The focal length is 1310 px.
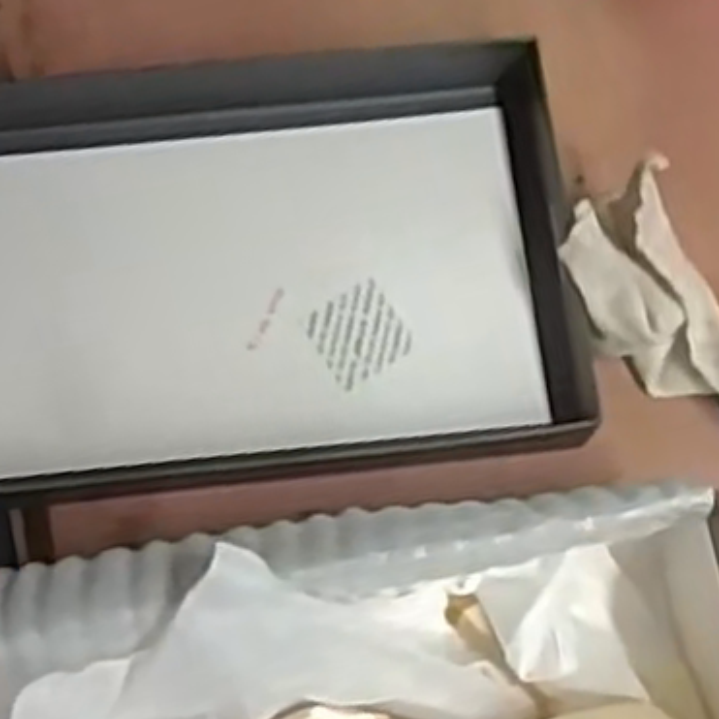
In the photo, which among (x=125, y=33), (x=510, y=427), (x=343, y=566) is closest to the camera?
(x=343, y=566)

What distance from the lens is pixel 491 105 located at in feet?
2.032

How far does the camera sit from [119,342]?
1.922ft

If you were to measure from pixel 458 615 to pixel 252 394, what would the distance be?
0.439 ft

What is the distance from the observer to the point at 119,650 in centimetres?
45.7

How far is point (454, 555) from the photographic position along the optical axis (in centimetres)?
46.9

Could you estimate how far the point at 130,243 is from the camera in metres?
0.606

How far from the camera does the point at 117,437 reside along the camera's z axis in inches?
22.33

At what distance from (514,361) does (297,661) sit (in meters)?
0.184

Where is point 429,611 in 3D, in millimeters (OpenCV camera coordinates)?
(28, 103, 529)

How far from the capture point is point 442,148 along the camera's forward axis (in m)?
0.624

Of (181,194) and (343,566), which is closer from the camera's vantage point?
(343,566)

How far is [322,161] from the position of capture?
0.622 meters

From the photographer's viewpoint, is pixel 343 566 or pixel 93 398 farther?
pixel 93 398

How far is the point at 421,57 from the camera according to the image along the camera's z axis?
0.598 meters

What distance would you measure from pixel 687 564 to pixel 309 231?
227mm

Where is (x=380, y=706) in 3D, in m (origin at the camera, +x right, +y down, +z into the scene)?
(0.008, 0.129, 0.477)

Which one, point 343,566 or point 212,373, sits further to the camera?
point 212,373

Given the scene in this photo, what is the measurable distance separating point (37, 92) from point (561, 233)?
23.8cm

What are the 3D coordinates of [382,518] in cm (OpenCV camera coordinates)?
(0.9, 6.0, 48.7)

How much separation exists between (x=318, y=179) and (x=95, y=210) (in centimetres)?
10.4

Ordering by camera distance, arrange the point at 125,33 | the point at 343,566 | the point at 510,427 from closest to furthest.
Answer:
the point at 343,566 → the point at 510,427 → the point at 125,33

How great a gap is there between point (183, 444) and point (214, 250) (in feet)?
0.309
